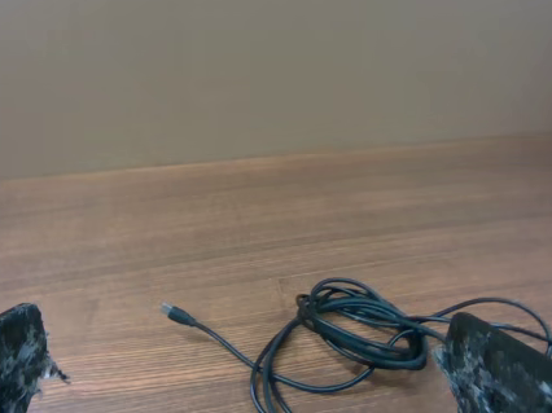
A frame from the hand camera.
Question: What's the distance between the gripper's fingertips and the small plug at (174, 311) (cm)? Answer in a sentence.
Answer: Right now, the small plug at (174, 311) is 24.3 cm from the gripper tips.

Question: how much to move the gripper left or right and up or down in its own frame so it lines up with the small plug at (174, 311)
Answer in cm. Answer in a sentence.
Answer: The gripper should go 5.8 cm to the left and 15.9 cm down.

